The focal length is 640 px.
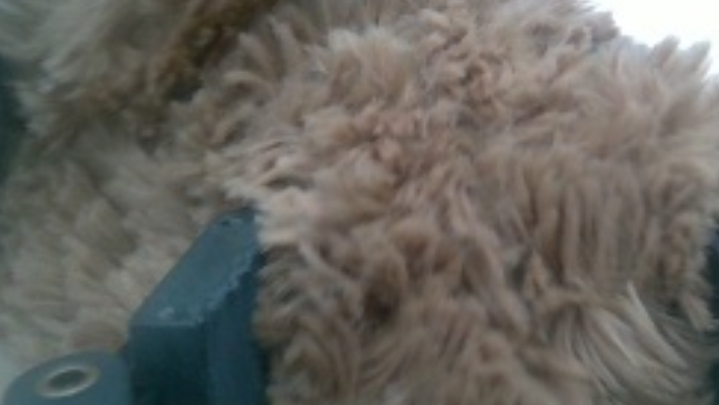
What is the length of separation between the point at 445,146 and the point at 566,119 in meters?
0.02

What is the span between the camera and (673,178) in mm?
83

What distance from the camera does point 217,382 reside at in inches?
2.85

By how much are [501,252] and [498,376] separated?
0.02 m

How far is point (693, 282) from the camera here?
0.08 meters

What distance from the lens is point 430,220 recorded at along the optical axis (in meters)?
0.09

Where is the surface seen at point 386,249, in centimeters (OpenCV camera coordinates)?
(0.4, 0.6, 8.5)

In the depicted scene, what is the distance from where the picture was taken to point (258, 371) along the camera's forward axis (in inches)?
3.30

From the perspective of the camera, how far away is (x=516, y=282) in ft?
0.28

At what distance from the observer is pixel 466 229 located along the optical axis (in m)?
0.09

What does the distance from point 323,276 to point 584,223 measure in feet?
0.12

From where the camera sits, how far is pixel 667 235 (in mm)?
83

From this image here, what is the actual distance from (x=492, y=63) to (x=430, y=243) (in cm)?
2.9

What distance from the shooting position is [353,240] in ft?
0.28

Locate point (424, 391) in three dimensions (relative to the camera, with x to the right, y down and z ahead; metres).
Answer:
(0.008, 0.024, 0.081)

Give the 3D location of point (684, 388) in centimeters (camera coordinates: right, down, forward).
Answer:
(4.2, 2.4, 7.9)

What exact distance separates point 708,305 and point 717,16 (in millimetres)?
273
